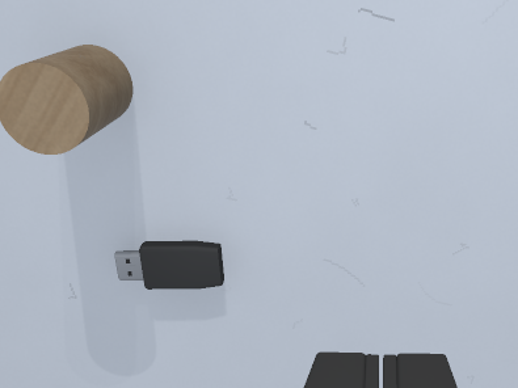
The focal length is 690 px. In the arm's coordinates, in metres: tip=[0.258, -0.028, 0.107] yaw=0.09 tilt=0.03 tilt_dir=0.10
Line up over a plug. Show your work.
Plug: at (172, 265)
Going straight down, the gripper lands at: (373, 223)
Offset right in the picture ≈ -0.052 m
Offset up in the picture ≈ -0.009 m
Picture right, in the arm's axes = (cos(yaw), sin(yaw)) = (cos(0.09), sin(0.09)) = (0.996, 0.090)
Picture up, in the arm's axes = (-sin(yaw), cos(yaw)) = (-0.090, 0.996)
Move = offset right * picture right + offset up * picture up = -0.052 * (0.996, 0.090) + (-0.009) * (-0.090, 0.996) = (-0.051, -0.014) m
Goal = tip + move = (0.258, -0.028) + (-0.051, -0.014) = (0.207, -0.042) m
Length of the move = sqrt((-0.051)^2 + (-0.014)^2) = 0.053 m
Lined up already (within 0.02 m)? 0.053 >= 0.02, so no
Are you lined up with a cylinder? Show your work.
Cylinder: at (63, 97)
Going straight down, the gripper lands at: (373, 223)
Offset right in the picture ≈ -0.062 m
Offset up in the picture ≈ 0.038 m
Picture right, in the arm's axes = (cos(yaw), sin(yaw)) = (cos(0.09), sin(0.09)) = (0.996, 0.090)
Picture up, in the arm's axes = (-sin(yaw), cos(yaw)) = (-0.090, 0.996)
Move = offset right * picture right + offset up * picture up = -0.062 * (0.996, 0.090) + 0.038 * (-0.090, 0.996) = (-0.065, 0.032) m
Goal = tip + move = (0.258, -0.028) + (-0.065, 0.032) = (0.193, 0.004) m
Length of the move = sqrt((-0.065)^2 + 0.032^2) = 0.072 m
Lined up (within 0.02 m)? 0.072 >= 0.02, so no
